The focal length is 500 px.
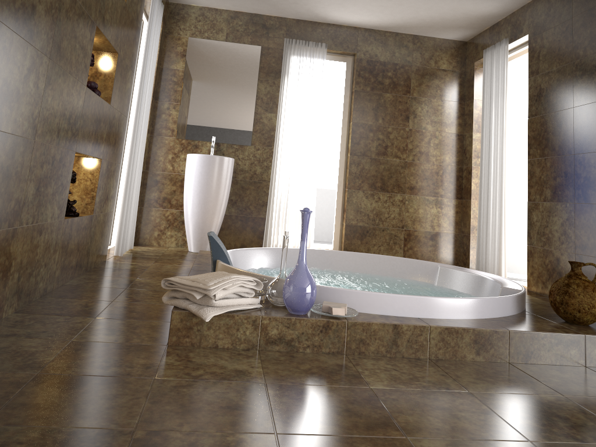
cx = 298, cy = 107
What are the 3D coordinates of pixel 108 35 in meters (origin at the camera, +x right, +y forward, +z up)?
(-1.16, 3.09, 0.45)

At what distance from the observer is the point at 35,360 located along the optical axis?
1.57 metres

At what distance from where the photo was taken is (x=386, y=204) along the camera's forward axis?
5299 mm

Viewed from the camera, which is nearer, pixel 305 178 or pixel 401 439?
pixel 401 439

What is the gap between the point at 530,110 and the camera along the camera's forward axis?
14.3 ft

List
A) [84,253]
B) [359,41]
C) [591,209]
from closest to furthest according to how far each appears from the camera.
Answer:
[84,253], [591,209], [359,41]

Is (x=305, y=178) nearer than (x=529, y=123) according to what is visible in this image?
No

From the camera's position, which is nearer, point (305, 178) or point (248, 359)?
point (248, 359)

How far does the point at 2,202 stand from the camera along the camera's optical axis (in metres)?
1.87

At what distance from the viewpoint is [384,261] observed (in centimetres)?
374

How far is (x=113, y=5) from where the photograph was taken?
3.14 meters

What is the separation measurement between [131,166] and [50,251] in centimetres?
154

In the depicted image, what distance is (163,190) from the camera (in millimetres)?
5010

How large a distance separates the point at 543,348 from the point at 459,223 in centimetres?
343

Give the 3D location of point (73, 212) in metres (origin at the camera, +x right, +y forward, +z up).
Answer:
(-1.28, 2.87, -0.60)

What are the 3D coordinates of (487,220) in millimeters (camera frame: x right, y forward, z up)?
(1792, 4757, -1069)

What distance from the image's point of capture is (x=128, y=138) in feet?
15.8

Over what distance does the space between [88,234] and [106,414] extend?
6.80 feet

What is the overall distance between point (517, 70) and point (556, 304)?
11.6ft

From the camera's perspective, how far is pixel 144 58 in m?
4.14

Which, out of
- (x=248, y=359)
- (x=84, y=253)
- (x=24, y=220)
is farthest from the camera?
(x=84, y=253)

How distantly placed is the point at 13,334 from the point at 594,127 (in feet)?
11.9

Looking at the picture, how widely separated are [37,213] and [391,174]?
12.5 ft
